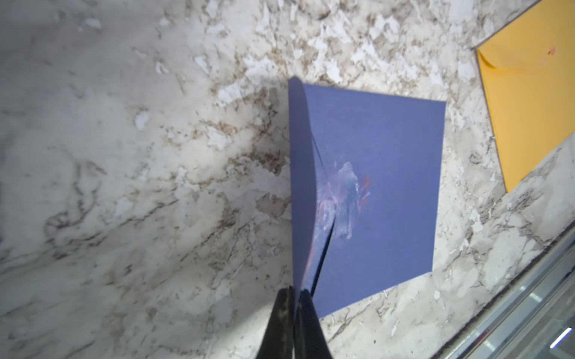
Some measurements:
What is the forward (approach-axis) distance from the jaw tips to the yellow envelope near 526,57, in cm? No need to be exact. 11 cm.
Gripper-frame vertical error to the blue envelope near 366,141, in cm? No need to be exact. 6 cm up.
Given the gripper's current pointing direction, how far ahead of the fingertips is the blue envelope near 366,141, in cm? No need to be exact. 5 cm.
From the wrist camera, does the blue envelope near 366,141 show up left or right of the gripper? Right.
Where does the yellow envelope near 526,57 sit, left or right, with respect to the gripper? Right.
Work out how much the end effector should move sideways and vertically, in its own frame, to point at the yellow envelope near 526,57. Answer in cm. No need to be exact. 17 cm to the right, then 10 cm up.
